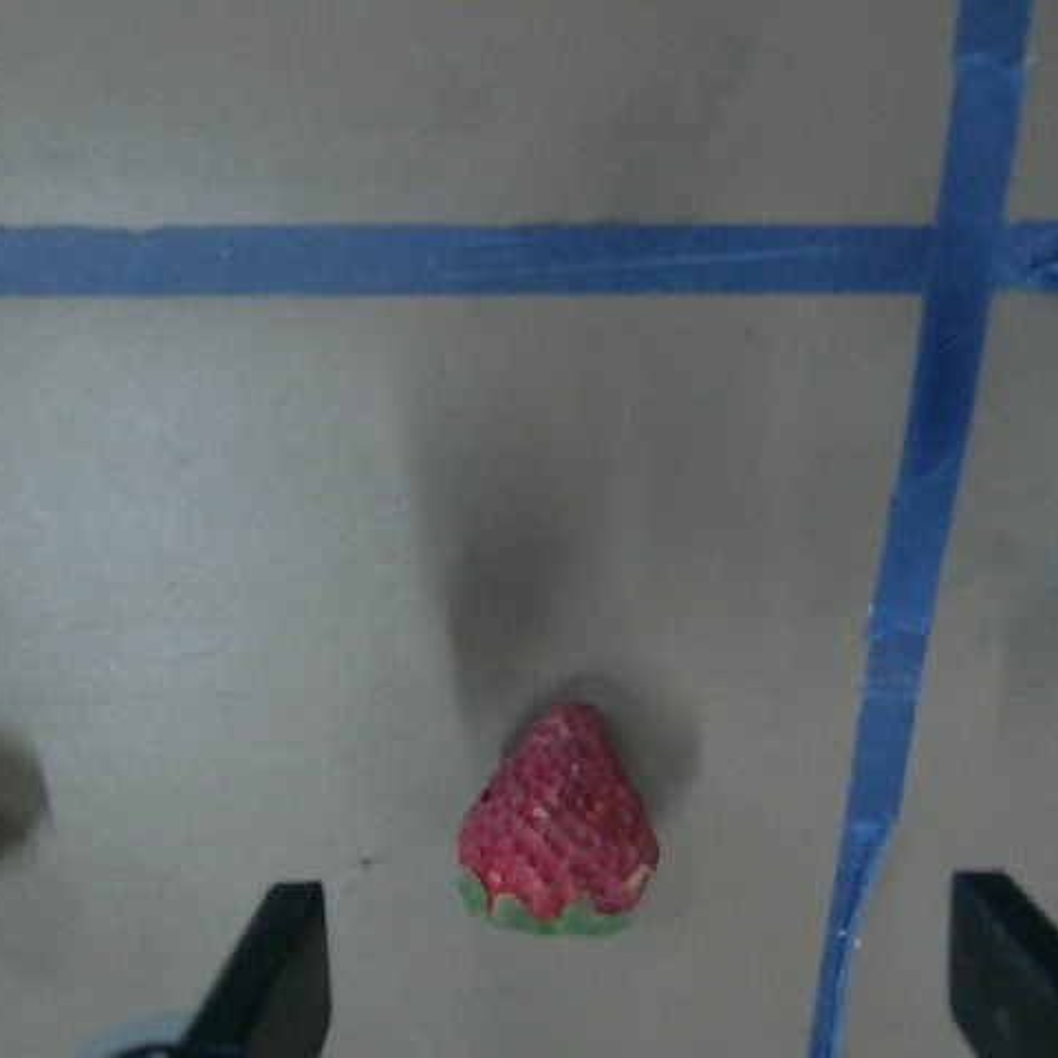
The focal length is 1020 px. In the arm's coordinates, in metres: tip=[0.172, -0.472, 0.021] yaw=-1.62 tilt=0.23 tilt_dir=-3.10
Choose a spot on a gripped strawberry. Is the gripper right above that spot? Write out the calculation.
Gripped strawberry: pixel (558, 847)
Spot straight below the gripper: (631, 900)
Gap right in the image ≈ -0.012 m
Gap up in the image ≈ 0.011 m
Image right, in the arm's axes = (cos(yaw), sin(yaw)) = (cos(-1.62), sin(-1.62)) = (-0.049, -0.999)
Image up, in the arm's axes = (-sin(yaw), cos(yaw)) = (0.999, -0.049)
Move = gap right × image right + gap up × image up = -0.012 × (-0.049, -0.999) + 0.011 × (0.999, -0.049) = (0.012, 0.011) m
New position = tip + move = (0.172, -0.472) + (0.012, 0.011) = (0.184, -0.461) m
Distance to move = √(0.012² + 0.011²) = 0.016 m
Lined up (within 0.02 m)? 0.016 < 0.02, so yes
